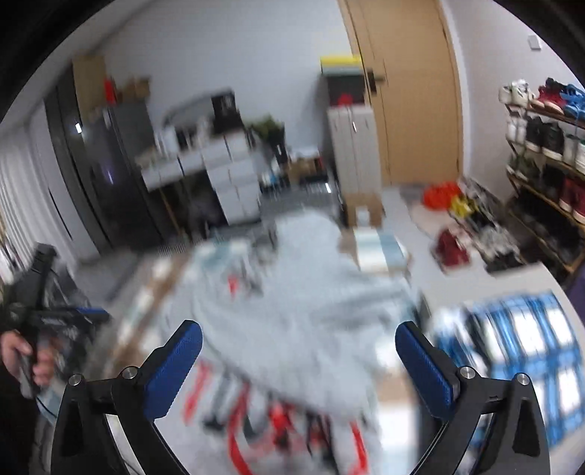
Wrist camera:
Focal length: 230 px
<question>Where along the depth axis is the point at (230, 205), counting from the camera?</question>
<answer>approx. 158.3 centimetres</answer>
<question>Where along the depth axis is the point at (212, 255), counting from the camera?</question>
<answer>approx. 64.8 centimetres</answer>
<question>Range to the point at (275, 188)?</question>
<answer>approx. 125.0 centimetres</answer>
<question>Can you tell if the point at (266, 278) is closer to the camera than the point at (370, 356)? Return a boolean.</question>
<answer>false</answer>
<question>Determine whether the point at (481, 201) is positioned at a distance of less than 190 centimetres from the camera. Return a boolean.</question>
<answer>true</answer>
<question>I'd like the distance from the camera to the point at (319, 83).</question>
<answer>approx. 141.3 centimetres</answer>
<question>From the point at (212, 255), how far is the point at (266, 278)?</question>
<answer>approx. 27.8 centimetres</answer>
